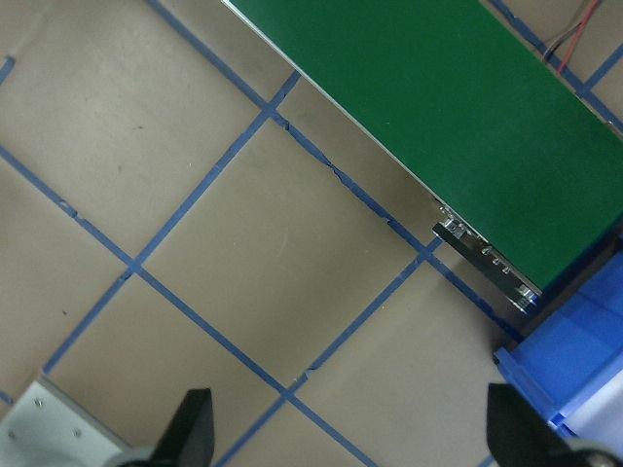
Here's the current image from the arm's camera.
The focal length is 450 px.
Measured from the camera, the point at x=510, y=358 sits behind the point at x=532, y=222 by 0.067 m.
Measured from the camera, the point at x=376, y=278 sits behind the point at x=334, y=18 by 0.115 m.
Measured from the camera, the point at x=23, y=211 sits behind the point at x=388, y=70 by 0.114 m.
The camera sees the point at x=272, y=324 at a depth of 0.539 m.
